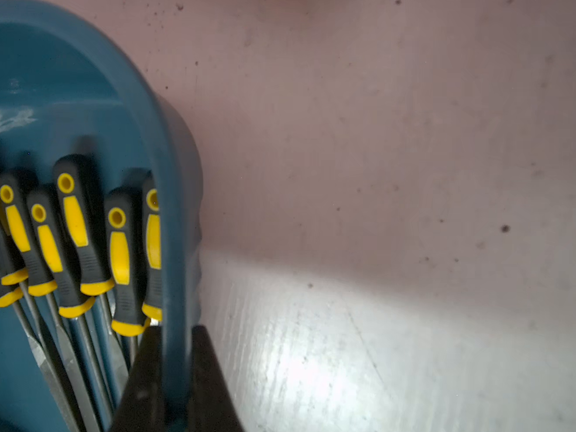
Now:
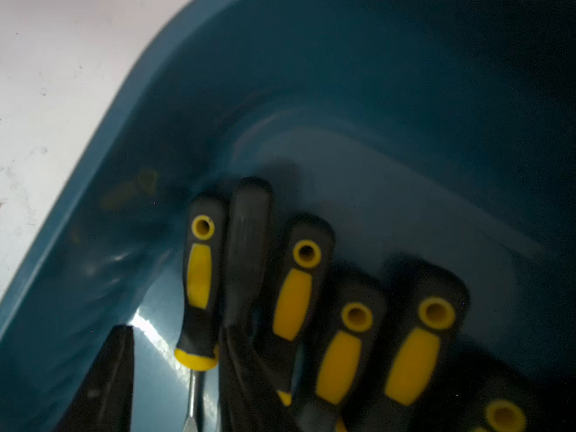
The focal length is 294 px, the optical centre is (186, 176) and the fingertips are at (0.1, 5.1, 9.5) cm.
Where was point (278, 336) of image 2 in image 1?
[24, 251]
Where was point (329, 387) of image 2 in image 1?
[53, 262]
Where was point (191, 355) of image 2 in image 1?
[3, 296]
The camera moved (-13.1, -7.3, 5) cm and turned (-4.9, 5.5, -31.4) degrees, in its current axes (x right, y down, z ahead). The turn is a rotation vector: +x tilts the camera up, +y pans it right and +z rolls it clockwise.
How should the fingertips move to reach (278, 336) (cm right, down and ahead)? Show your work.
In image 1: (24, 251)
Lens distortion: small
Without the rotation = (24, 251) rotated by (4.9, -5.5, 31.4) degrees = (-23, 122)
Shift in x = -23 - 278 = -301 px
Pixels from centre = -23 - 186 = -209 px
Depth = (focal length * move right - pixels from centre * move ahead) / shift = (294 * (-13.1) - (-209) * 5) / (-301) = (-3851.4 - (-1045)) / (-301) = -2806.4 / (-301) = 9.3 cm
Right of the camera: about 3.0 cm
Down from the camera: about 4.7 cm
Offset = (right, down, depth) - fingertips = (3.0, 4.7, 9.3) - (0.1, 5.1, 9.5) = (2.9, -0.4, -0.2) cm
Between the fingers? maybe
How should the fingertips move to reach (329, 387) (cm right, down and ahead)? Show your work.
In image 1: (53, 262)
Lens distortion: small
Without the rotation = (53, 262) rotated by (4.9, -5.5, 31.4) degrees = (0, 148)
Shift in x = 0 - 329 = -329 px
Pixels from centre = 0 - 186 = -186 px
Depth = (focal length * move right - pixels from centre * move ahead) / shift = (294 * (-13.1) - (-186) * 5) / (-329) = (-3851.4 - (-930)) / (-329) = -2921.4 / (-329) = 8.9 cm
Right of the camera: about 4.4 cm
Down from the camera: about 6.0 cm
Offset = (right, down, depth) - fingertips = (4.4, 6.0, 8.9) - (0.1, 5.1, 9.5) = (4.3, 0.9, -0.6) cm
Between the fingers? maybe
